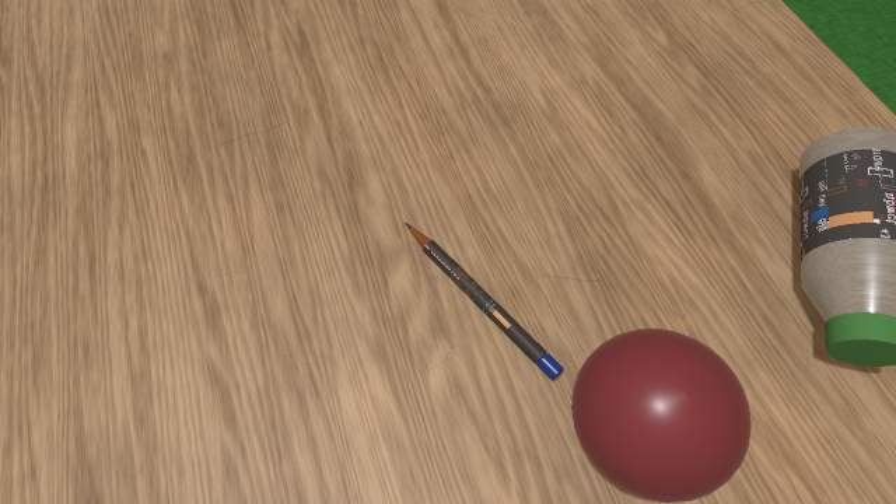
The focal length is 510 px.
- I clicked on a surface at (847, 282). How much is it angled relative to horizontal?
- 56°
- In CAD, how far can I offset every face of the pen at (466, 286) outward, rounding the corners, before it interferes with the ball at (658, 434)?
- 0.5 in
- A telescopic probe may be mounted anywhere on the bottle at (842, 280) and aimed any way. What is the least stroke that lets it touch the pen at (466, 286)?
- 4.7 in
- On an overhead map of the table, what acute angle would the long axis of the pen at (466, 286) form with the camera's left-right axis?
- 48°
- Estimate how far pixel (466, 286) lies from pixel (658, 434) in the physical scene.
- 4.5 in
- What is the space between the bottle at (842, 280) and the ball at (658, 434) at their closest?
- 2.4 in
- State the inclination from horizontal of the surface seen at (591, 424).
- 70°
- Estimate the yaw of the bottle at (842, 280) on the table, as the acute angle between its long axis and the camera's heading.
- 17°
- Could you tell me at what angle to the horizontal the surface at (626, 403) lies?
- 37°
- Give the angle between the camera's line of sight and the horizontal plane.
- 63°
